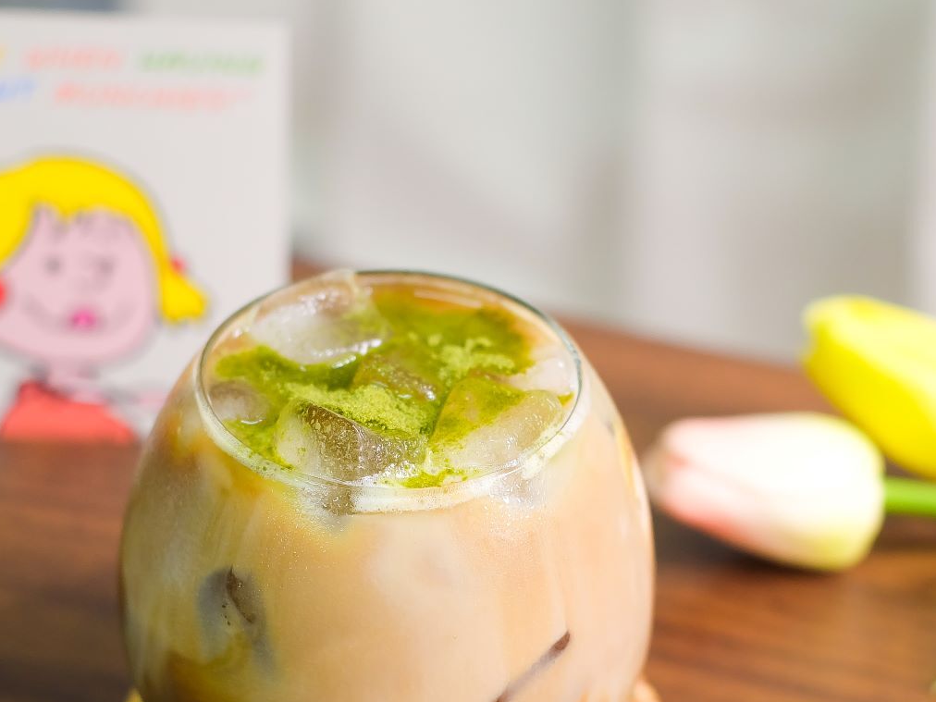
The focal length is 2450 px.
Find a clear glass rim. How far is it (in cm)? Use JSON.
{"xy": [376, 487], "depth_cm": 40.6}
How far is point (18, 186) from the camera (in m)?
0.561
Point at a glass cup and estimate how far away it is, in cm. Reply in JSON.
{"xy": [387, 613], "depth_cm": 40.7}
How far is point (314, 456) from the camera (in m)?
0.410
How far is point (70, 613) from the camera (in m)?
0.513
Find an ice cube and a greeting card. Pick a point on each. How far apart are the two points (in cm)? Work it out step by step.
Ice cube: pixel (340, 445), depth: about 40.9 cm
Greeting card: pixel (44, 211), depth: about 56.2 cm
Difference in the image plane: about 9.6 cm
Depth difference = 56.2 - 40.9 = 15.3 cm
Distance = sqrt(difference in the image plane^2 + depth difference^2) = sqrt(9.6^2 + 15.3^2) = 18.1 cm
